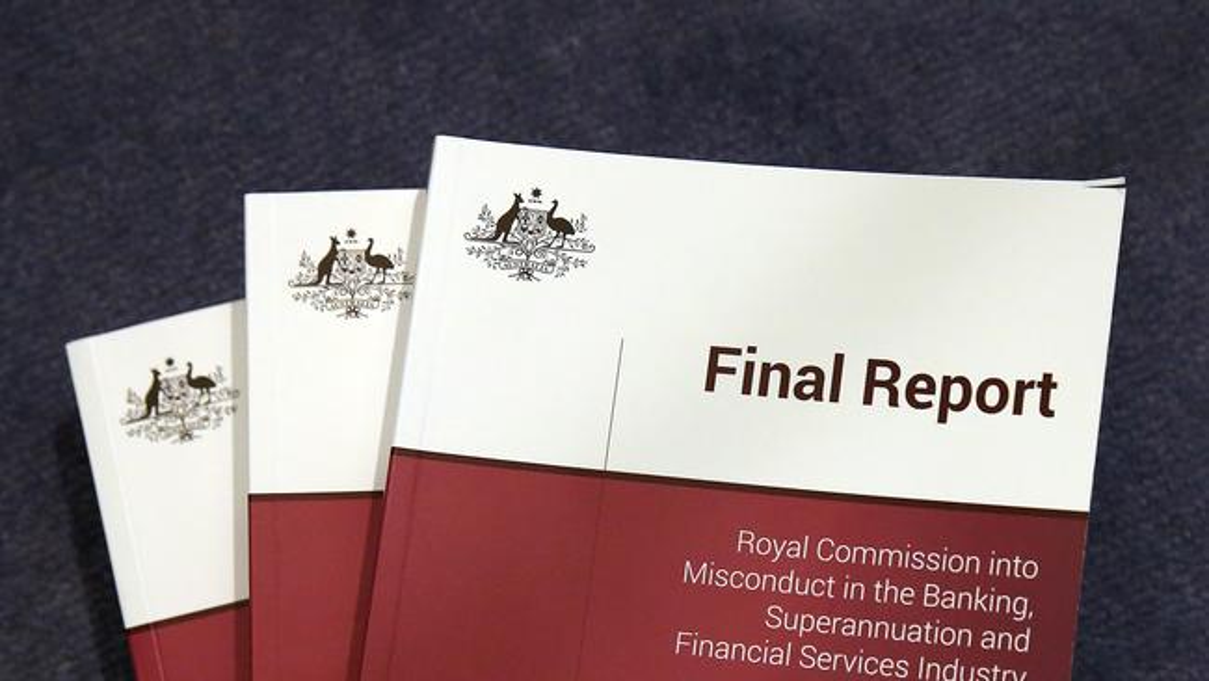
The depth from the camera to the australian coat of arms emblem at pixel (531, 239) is 58 cm.
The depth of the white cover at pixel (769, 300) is 57 cm.
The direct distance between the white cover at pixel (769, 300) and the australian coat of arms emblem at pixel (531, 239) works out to 7 cm.
